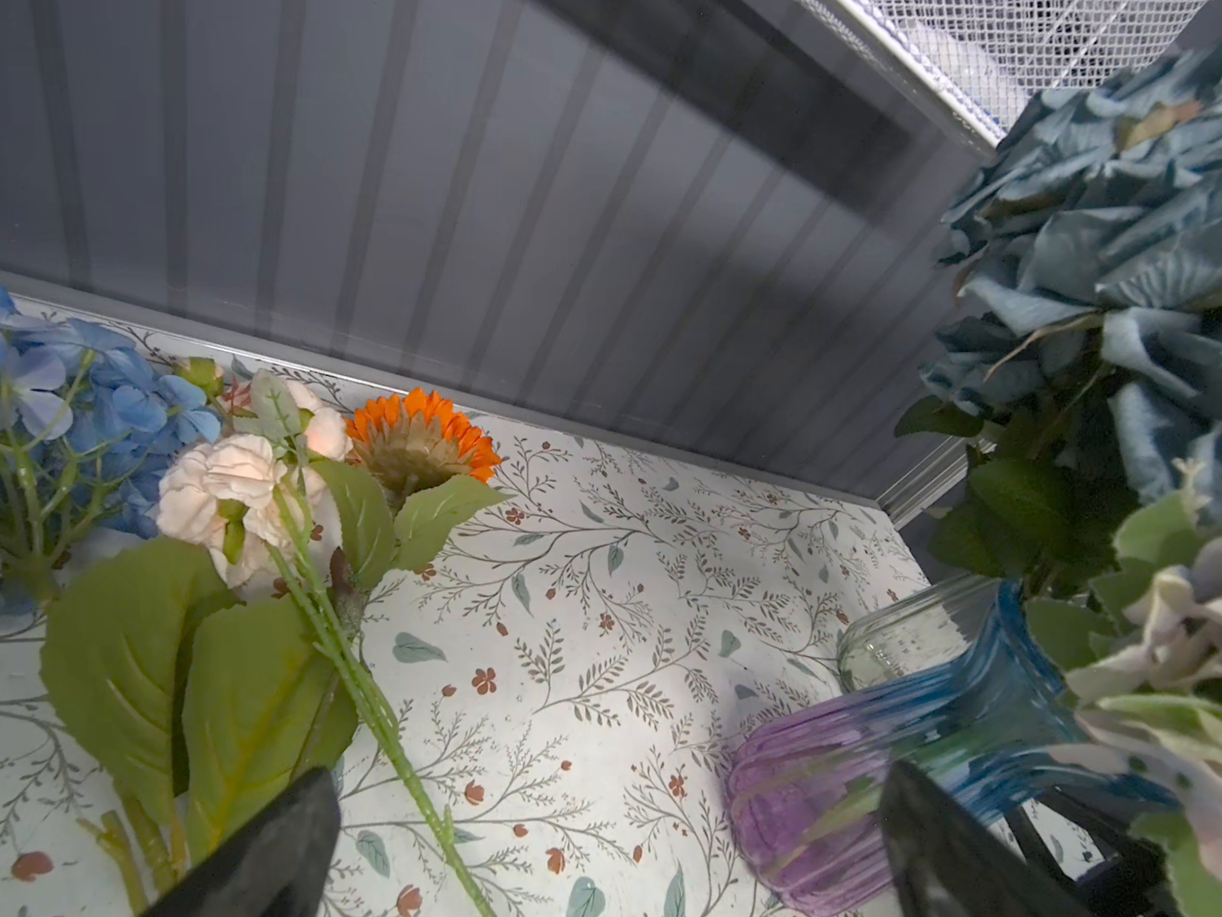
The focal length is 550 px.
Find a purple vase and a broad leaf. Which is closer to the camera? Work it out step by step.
Purple vase: at (814, 806), depth ≈ 30.9 cm
Broad leaf: at (122, 654), depth ≈ 21.7 cm
Comparison: 21.7 < 30.9
Closer to the camera: broad leaf
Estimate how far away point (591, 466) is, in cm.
52.5
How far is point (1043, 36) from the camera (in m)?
0.308
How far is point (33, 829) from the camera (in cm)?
21.5
